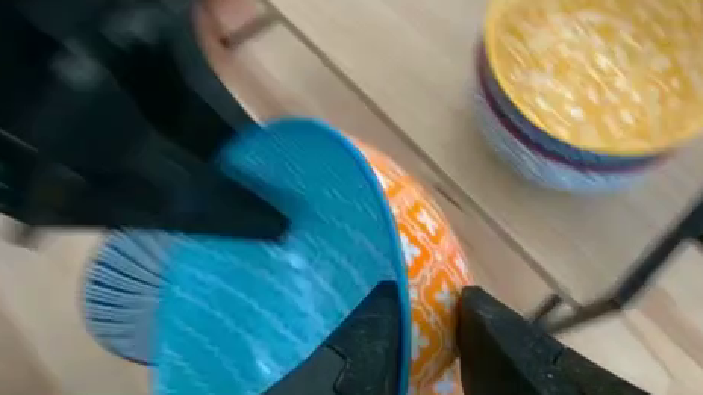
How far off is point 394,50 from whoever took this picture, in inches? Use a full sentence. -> Seen from the camera, point 394,50 lies at a depth of 13.6 in.
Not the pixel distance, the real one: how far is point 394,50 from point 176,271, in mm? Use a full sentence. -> Between point 394,50 and point 176,271, the distance is 223 mm.
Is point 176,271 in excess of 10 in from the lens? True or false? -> False.
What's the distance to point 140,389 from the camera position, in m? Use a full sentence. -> The z-distance from the camera to point 140,389 is 0.390 m.
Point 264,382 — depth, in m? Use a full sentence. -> The camera is separated from point 264,382 by 0.171 m.
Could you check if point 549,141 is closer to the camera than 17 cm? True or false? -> False.
